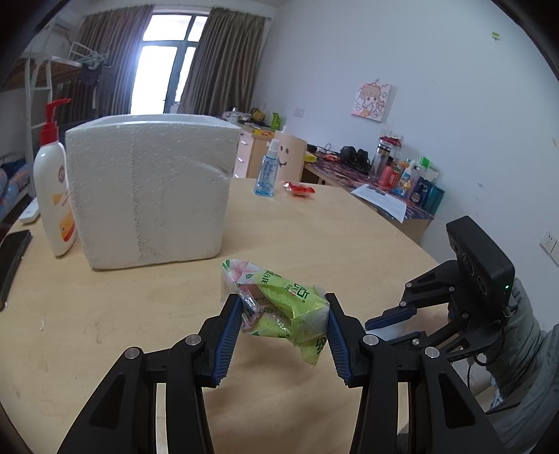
1. Please tell me the depth of the green tissue pack at x=283, y=307 as seen from the camera.
4.1 inches.
2. the surface at x=340, y=188 further from lens than the surface at x=446, y=191
(Y/N)
N.
3. The surface at x=365, y=121 or the surface at x=245, y=410, which one's closer?
The surface at x=245, y=410.
4. How far off is the surface at x=311, y=100 from the green tissue pack at x=283, y=307?
84.3 inches.
5. I'd like to know how much farther the surface at x=356, y=143 is than the surface at x=203, y=270 from where the camera is.
43.1 inches.
